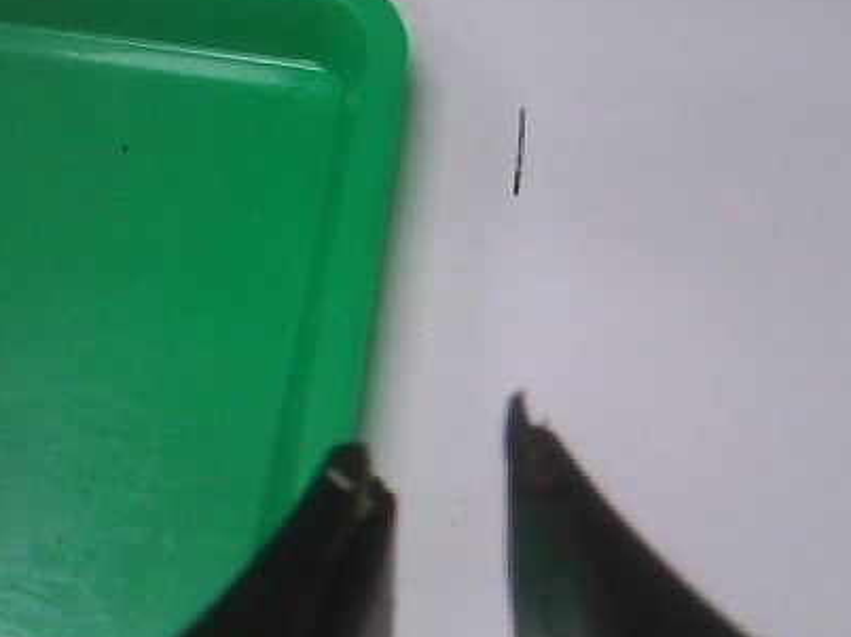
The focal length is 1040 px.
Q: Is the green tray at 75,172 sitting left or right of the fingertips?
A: left
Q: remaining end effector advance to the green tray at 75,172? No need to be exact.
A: roughly 24 cm
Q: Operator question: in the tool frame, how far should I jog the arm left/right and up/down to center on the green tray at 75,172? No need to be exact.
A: left: 13 cm, down: 4 cm
